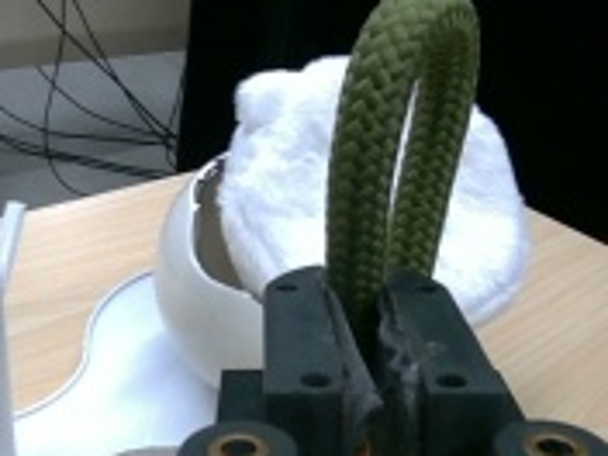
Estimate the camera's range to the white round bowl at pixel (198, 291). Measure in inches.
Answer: 11.8 inches, roughly.
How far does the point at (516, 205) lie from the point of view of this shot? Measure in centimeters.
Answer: Somewhere near 35.2 centimeters.
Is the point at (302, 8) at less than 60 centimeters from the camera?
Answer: no
